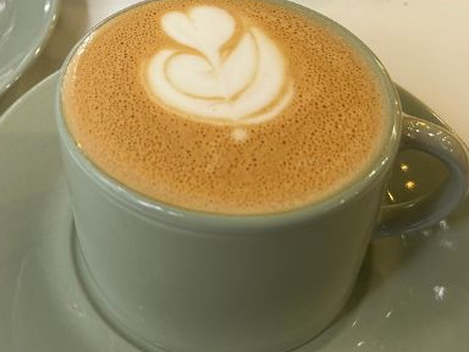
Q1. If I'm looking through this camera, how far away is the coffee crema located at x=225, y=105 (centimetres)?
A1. about 36.9 centimetres

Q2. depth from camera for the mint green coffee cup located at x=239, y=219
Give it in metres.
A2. about 0.345 metres

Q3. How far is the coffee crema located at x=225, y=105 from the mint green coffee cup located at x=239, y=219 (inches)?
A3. about 1.5 inches

